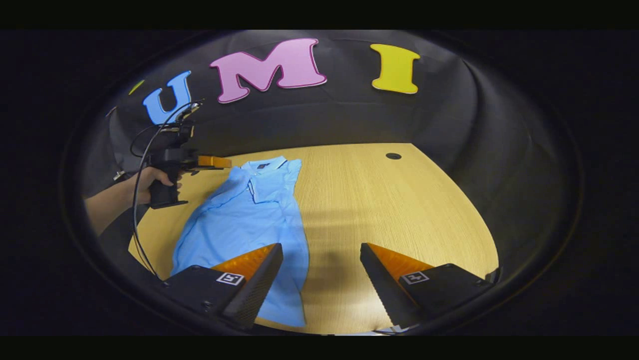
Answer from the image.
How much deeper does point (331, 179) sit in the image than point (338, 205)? 3.3 in
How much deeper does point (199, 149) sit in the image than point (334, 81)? 8.9 in
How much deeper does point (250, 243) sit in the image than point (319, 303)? 4.1 in
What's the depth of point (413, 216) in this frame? 11.2 in
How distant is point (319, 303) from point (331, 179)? 13.9 in
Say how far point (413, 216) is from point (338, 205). 7.0 in
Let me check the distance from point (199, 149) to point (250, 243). 28.4 in
